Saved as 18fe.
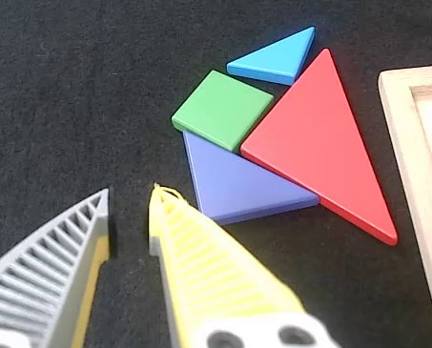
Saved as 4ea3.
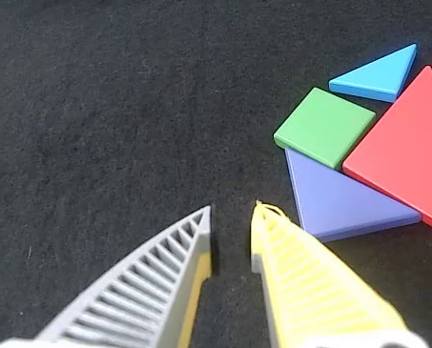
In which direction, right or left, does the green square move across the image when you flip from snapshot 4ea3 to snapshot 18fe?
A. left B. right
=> A
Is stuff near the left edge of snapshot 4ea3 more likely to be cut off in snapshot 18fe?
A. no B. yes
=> B
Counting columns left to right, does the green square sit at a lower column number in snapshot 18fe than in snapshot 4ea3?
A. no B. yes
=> B
